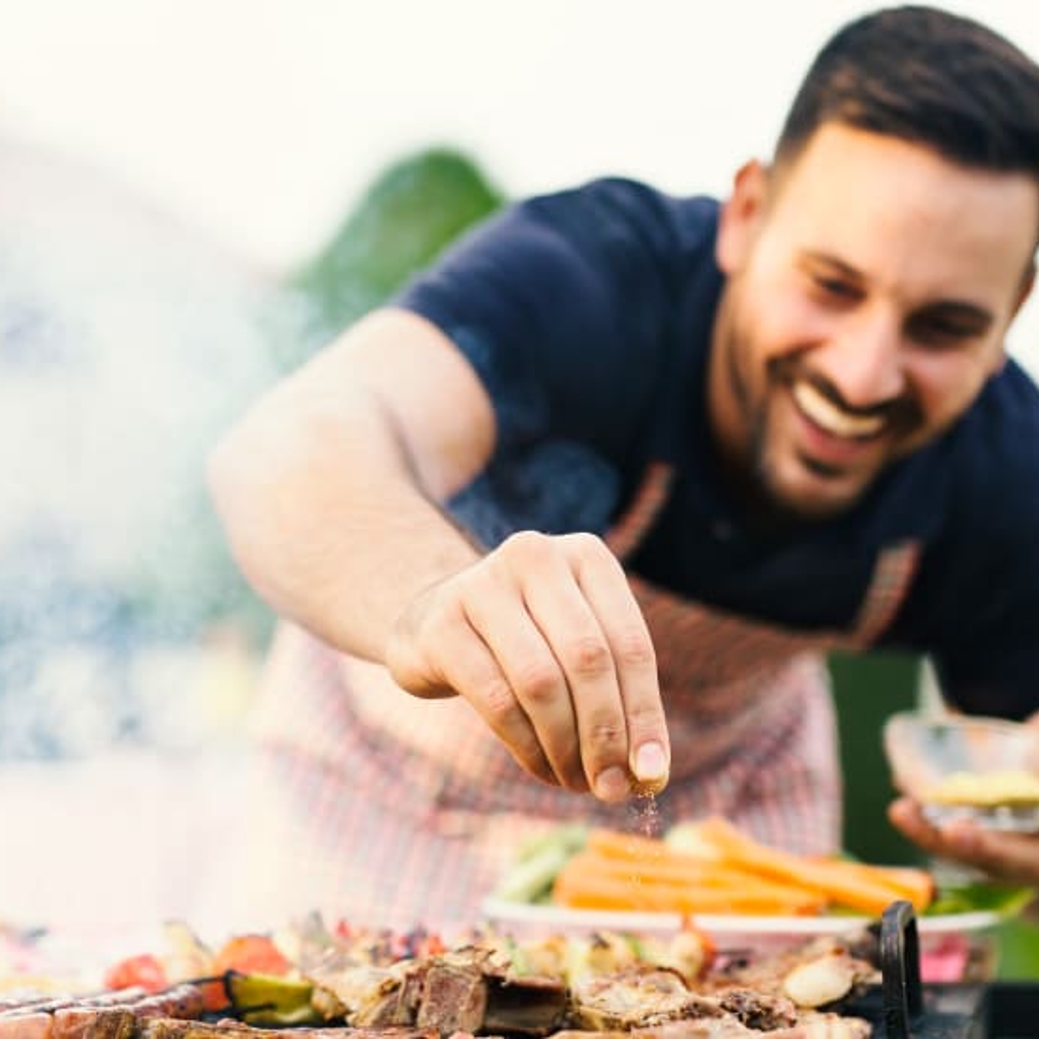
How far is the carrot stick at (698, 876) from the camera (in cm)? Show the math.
Edges: (560, 871), (808, 891)
Real size ≈ 29.7 cm
Size in pixels = sqrt((808 - 560)^2 + (891 - 871)^2) = 249 px
Focal length ≈ 1680 px
Distance from the camera = focal length * real size / size in pixels = 1680 * 29.7 / 249 = 200.4 cm
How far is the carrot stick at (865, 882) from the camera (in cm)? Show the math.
Edges: (811, 882), (934, 899)
Real size ≈ 15.3 cm
Size in pixels = sqrt((934 - 811)^2 + (899 - 882)^2) = 124 px
Distance from the camera = focal length * real size / size in pixels = 1680 * 15.3 / 124 = 207.3 cm
